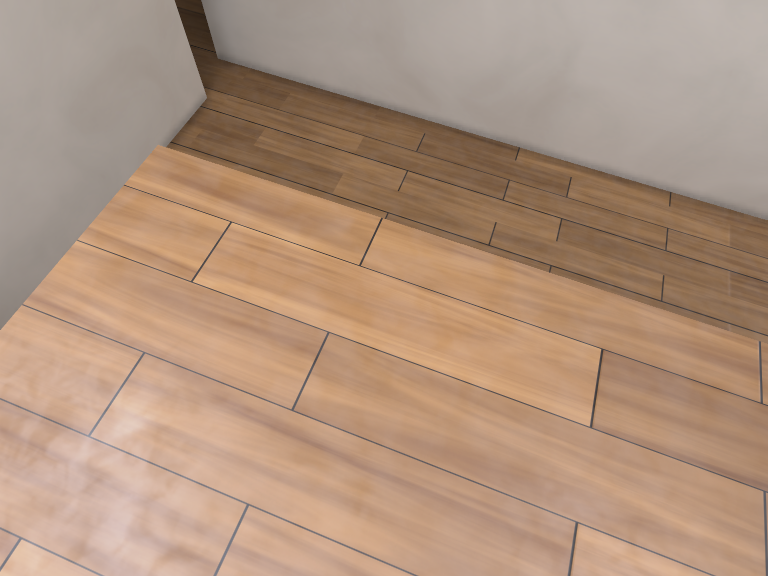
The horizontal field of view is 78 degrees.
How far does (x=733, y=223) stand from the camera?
5.308 ft

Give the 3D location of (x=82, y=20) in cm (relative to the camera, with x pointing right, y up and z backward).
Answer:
(-76.6, 67.9, -119.9)

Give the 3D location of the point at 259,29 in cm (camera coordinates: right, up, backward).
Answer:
(-45.3, 94.1, -171.8)

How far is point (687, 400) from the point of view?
0.49 metres

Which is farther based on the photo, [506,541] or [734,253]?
[734,253]

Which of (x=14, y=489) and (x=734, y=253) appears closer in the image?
(x=14, y=489)

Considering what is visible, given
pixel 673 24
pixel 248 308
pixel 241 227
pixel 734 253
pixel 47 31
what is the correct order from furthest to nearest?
pixel 734 253 → pixel 673 24 → pixel 47 31 → pixel 241 227 → pixel 248 308

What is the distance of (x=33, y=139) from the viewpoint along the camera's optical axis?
46.43 inches

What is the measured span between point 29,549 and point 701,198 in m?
1.96

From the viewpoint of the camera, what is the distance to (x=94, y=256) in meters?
0.54

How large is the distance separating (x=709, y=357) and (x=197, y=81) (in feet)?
5.83

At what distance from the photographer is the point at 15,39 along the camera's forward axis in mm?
1060

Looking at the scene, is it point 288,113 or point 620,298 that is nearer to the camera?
point 620,298

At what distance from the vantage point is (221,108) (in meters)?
1.77

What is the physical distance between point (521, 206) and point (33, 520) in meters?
1.50

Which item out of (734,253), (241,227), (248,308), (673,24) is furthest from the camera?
(734,253)

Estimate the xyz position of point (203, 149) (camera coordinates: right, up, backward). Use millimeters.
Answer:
(-636, 488, -1664)

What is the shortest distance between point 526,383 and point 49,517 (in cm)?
45.7

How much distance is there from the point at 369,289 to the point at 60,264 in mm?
349

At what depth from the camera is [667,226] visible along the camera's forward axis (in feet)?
5.24

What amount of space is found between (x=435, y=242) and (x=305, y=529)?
0.34 metres

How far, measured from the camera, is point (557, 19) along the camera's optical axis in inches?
52.60

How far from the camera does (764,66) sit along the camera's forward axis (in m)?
1.25
